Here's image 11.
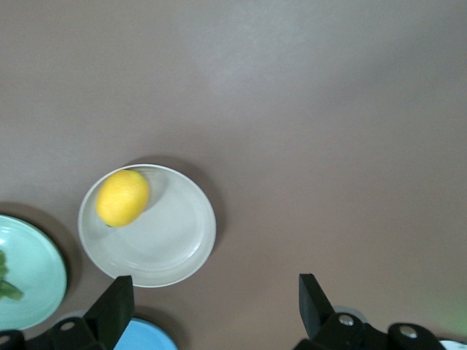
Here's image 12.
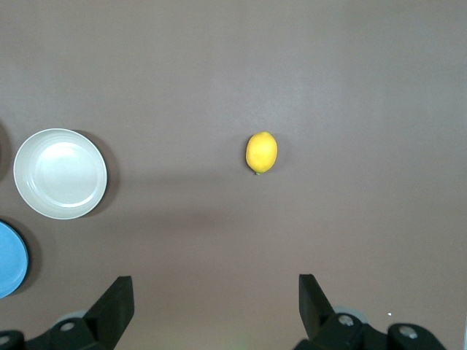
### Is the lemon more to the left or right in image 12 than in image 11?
right

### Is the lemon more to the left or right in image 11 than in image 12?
left

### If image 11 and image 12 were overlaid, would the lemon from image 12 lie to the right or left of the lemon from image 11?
right

